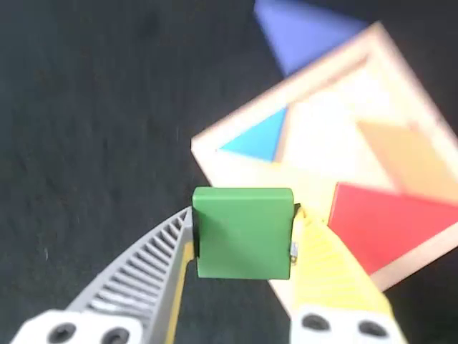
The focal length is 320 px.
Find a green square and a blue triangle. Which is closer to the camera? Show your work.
Green square: at (245, 223), depth: about 12.0 cm
Blue triangle: at (258, 141), depth: about 18.6 cm
Compare the depths: 12.0 < 18.6
Closer: green square
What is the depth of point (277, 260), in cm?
12.4
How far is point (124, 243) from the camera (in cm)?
19.5
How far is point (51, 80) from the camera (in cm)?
21.0
